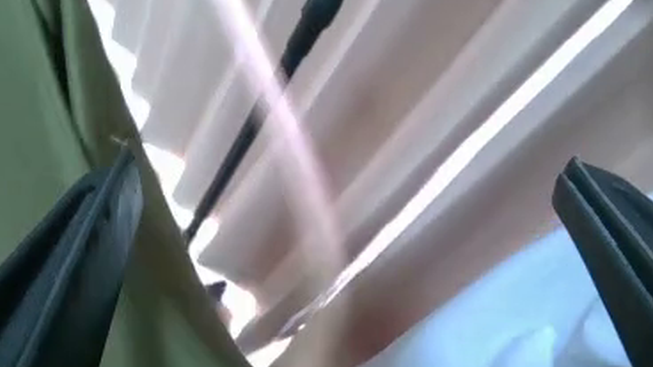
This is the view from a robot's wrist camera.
> What distance is the surface at (x=636, y=163) from the camera at in cm?
57.2
> For this image, determine the depth of the surface at (x=132, y=7). Measure in cm.
119.0
> depth from camera for the surface at (x=368, y=11)
Measure in cm.
75.6
> Who's farther from the camera here, the surface at (x=228, y=288) or the surface at (x=515, y=133)?
surface at (x=228, y=288)
> In this picture, how far from the camera is the surface at (x=632, y=13) in cm?
54.1
> how far away is the surface at (x=284, y=201) from the camera in this shot
Measure in cm.
103.0
